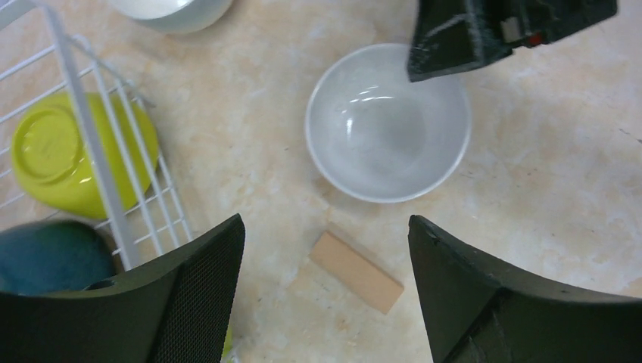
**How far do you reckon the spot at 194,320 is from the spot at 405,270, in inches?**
7.8

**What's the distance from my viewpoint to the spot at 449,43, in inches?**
6.8

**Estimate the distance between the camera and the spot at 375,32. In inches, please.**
11.2

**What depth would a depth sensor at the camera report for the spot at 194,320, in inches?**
3.6

